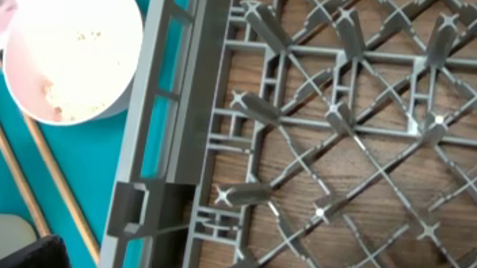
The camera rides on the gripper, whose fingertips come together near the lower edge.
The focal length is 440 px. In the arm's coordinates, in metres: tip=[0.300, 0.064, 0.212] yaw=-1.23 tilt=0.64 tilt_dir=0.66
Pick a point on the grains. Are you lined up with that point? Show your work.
Grains: pixel (58, 91)
Spot straight below the gripper: (347, 204)
Gap right in the picture ≈ -0.229 m
Gap up in the picture ≈ 0.083 m
Picture right, in the arm's axes = (cos(yaw), sin(yaw)) = (cos(-1.23), sin(-1.23)) = (0.334, -0.942)
Picture up, in the arm's axes = (-sin(yaw), cos(yaw)) = (0.942, 0.334)
Move = gap right × picture right + gap up × picture up = -0.229 × (0.334, -0.942) + 0.083 × (0.942, 0.334) = (0.002, 0.243) m
New position = tip + move = (0.300, 0.064) + (0.002, 0.243) = (0.302, 0.307) m
Distance to move = √(0.002² + 0.243²) = 0.243 m
Lined up (within 0.02 m)? 0.243 ≥ 0.02, so no
